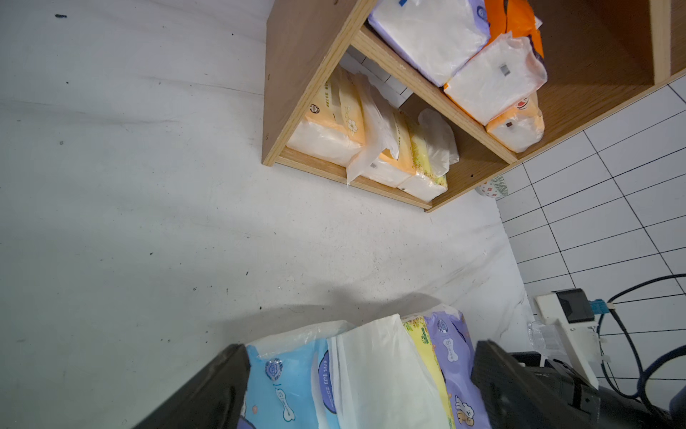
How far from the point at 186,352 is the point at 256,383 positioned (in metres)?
0.061

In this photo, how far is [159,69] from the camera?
0.804 feet

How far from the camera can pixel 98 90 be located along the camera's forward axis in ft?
0.674

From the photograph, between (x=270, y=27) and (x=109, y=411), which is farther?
(x=270, y=27)

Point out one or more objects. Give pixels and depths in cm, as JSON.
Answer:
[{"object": "blue box", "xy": [286, 386], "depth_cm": 17.6}]

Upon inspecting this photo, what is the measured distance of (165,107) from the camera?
0.235m

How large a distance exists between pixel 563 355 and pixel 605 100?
0.283 metres

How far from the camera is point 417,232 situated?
427 mm

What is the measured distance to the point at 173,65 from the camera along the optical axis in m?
0.257

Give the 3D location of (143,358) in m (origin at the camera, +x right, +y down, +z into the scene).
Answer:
(-0.142, 0.091, 0.164)

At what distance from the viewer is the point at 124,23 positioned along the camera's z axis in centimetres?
24.1

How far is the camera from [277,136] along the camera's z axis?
24.8cm

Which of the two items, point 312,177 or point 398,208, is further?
point 398,208

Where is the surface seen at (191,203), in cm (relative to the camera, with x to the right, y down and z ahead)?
(-14.5, -1.0, 21.7)

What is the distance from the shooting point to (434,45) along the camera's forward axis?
0.644 ft

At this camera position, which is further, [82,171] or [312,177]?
[312,177]

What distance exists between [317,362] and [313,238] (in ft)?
0.413

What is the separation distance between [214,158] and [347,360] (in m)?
0.223
